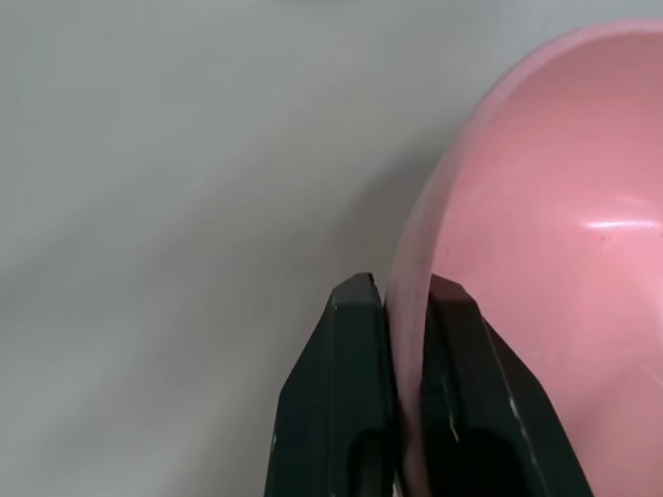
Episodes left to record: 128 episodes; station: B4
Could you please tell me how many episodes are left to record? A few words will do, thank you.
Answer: 128 episodes left
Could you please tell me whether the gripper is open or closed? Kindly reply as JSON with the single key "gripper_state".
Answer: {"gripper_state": "closed"}
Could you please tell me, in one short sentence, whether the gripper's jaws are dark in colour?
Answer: Yes, the gripper's jaws are dark in colour.
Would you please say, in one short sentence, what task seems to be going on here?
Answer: The gripper seems to be picking up or moving a pink bowl by its rim.
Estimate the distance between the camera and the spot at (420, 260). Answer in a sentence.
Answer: The spot at (420, 260) sits 7.0 centimetres from the camera.
